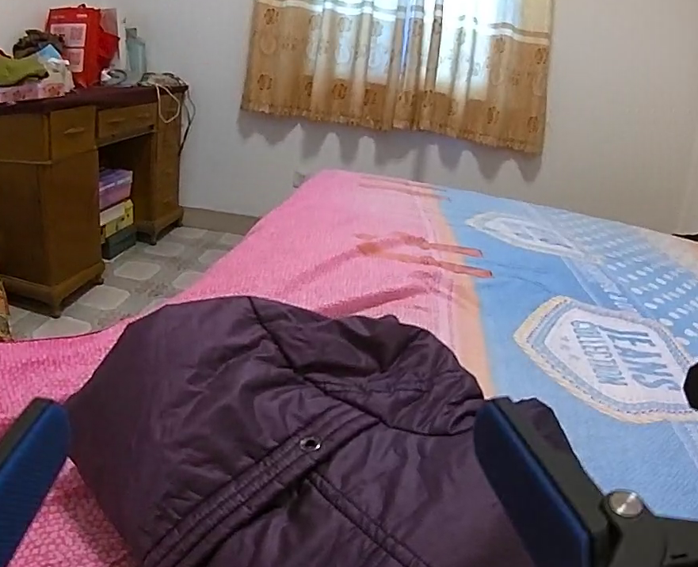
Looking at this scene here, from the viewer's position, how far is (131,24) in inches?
80.84

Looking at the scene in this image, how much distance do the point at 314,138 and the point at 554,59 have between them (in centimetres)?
122.5

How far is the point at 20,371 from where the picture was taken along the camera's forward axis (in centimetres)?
33.7

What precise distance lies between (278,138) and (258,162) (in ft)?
0.523

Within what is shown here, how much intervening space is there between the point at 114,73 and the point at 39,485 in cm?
228.3

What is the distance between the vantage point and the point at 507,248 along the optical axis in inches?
37.75

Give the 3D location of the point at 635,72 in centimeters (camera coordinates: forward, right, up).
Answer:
(189.2, 143.9, 97.3)

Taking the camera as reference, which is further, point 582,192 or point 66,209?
point 582,192

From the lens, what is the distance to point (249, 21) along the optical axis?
2026 millimetres

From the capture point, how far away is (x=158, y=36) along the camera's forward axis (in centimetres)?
208.2

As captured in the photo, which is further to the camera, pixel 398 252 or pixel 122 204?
pixel 122 204

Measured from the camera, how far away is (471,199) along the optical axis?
1.351 m

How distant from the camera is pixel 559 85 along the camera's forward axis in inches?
78.08

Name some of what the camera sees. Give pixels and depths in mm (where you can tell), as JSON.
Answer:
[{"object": "wooden desk", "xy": [61, 166], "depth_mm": 1341}, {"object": "purple padded jacket", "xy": [282, 476]}]

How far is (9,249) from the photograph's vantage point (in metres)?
1.360

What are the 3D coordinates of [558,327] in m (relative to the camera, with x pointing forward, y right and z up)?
(0.643, 0.301, -0.063)

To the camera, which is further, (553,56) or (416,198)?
(553,56)

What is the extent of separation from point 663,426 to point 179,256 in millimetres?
1955
